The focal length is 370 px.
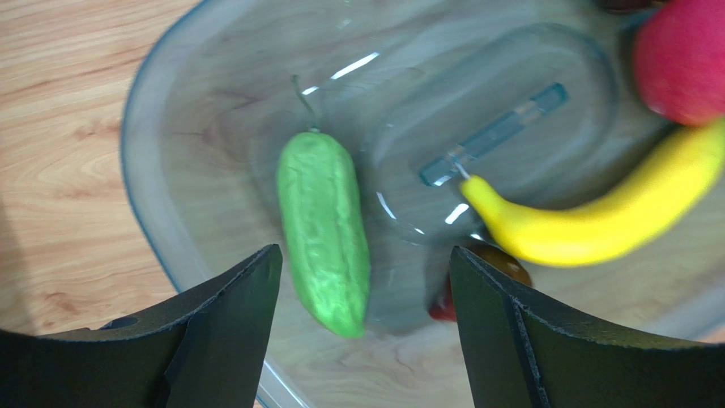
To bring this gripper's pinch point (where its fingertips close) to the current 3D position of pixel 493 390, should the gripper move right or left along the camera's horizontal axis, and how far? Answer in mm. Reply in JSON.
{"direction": "right", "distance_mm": 34}

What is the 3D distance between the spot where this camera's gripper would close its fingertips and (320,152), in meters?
0.08

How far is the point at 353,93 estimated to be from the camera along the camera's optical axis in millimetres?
240

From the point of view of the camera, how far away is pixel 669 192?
20.1 centimetres

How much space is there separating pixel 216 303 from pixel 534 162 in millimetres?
219

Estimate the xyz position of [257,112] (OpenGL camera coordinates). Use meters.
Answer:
(-0.073, 0.063, -0.243)

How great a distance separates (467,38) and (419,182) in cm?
9.7

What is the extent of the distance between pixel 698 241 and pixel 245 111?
1.039 ft

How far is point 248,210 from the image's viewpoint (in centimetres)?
25.0

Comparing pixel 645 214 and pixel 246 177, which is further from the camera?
pixel 246 177

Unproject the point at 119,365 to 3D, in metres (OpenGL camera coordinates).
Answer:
(-0.035, -0.023, -0.052)

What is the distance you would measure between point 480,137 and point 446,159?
26mm

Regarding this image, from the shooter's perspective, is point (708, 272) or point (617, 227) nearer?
point (617, 227)

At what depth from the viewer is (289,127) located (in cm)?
24.4

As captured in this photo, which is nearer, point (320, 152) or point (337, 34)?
point (320, 152)

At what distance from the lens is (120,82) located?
244 millimetres

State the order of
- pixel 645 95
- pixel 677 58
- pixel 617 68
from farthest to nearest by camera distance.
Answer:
1. pixel 617 68
2. pixel 645 95
3. pixel 677 58

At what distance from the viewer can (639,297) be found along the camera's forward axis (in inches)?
9.86

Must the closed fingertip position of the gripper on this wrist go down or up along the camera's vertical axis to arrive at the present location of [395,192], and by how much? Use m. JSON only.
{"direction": "up", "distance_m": 0.029}

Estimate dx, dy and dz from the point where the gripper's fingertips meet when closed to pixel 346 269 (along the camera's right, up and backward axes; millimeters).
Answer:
(-11, -17, -62)

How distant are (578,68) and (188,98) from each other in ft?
0.84

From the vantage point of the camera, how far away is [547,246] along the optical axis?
0.21 m

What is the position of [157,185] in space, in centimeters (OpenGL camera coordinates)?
(-14.4, 1.5, -25.0)

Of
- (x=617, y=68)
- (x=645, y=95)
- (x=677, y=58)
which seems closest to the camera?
(x=677, y=58)

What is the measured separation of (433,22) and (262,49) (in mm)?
112

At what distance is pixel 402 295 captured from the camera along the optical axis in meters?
0.25

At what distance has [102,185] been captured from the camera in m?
0.25
